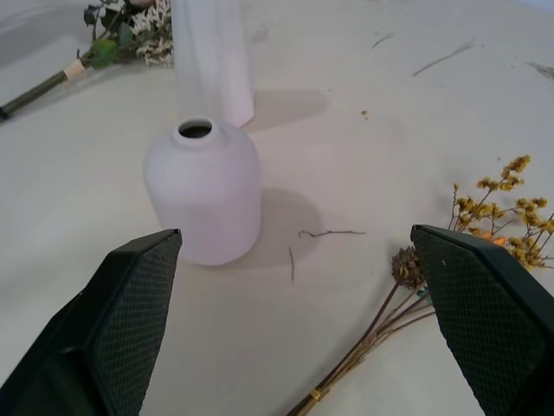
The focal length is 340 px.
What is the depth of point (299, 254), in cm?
25.4
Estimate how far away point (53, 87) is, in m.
0.35
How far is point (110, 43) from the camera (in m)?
0.36
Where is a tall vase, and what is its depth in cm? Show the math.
Pixel: (201, 169)
Opposite edges: (156, 212), (260, 170)
Size in pixels = √((260 - 156)² + (212 - 170)²) = 112 px
Real size ≈ 6.8 cm
Depth = focal length · real size / size in pixels = 340 · 6.8 / 112 = 20.6 cm
